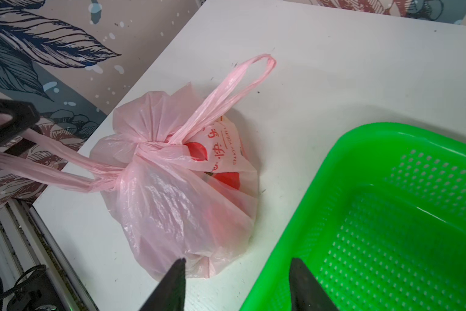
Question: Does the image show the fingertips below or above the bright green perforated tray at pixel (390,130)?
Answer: below

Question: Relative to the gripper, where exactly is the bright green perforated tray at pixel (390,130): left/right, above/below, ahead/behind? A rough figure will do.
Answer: right: 166 millimeters; up: 7 millimeters; forward: 150 millimeters

